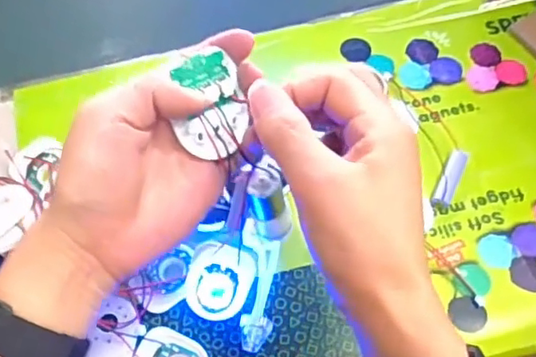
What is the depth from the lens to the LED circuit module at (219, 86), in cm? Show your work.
Opposite edges: (209, 46), (209, 161)
True size across the line of sight ≈ 6.4 cm
Apparent size = 161 − 46 = 115 px
Focal length ≈ 560 px
Distance from the camera = focal length × true size / apparent size = 560 × 6.4 / 115 = 31.2 cm
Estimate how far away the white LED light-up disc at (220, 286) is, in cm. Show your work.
Opposite edges: (218, 242), (218, 321)
True size across the line of sight ≈ 6.0 cm
Apparent size = 321 − 242 = 79 px
Distance from the camera = focal length × true size / apparent size = 560 × 6.0 / 79 = 42.5 cm
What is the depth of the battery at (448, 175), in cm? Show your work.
Opposite edges: (461, 149), (438, 207)
True size across the line of sight ≈ 5.1 cm
Apparent size = √((461 − 438)² + (207 − 149)²) = 62 px
Distance from the camera = focal length × true size / apparent size = 560 × 5.1 / 62 = 46.1 cm
